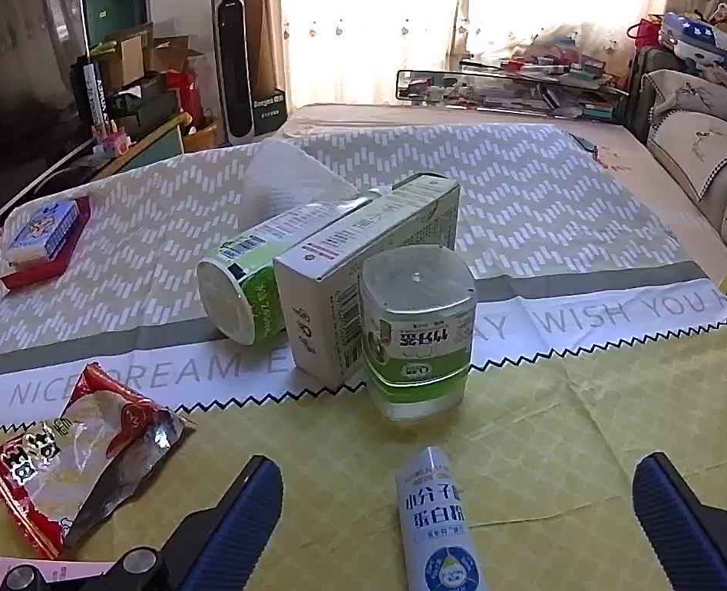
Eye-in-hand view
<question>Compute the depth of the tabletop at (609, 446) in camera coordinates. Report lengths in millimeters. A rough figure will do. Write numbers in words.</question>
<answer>two hundred one millimetres</answer>
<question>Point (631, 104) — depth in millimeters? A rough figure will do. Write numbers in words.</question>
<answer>two thousand one hundred thirty-one millimetres</answer>
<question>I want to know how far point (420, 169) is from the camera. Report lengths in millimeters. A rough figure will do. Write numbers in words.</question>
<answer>four hundred thirty-seven millimetres</answer>
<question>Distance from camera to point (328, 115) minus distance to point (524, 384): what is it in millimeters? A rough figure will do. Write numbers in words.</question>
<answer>two thousand sixty-nine millimetres</answer>
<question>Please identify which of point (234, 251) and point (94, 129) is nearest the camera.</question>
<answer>point (234, 251)</answer>
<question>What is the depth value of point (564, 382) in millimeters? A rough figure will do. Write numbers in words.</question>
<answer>two hundred thirty-four millimetres</answer>
